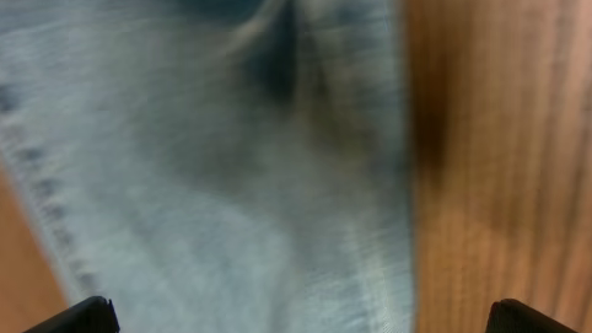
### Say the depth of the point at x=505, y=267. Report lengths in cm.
11.9 centimeters from the camera.

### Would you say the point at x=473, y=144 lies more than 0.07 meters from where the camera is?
yes

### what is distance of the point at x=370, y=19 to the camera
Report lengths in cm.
8.7 centimeters from the camera.

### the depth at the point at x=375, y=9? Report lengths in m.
It's roughly 0.085 meters from the lens.

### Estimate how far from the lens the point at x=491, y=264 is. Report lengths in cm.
Estimated at 12.0 centimeters.

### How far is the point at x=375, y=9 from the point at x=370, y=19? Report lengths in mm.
approx 2 millimeters

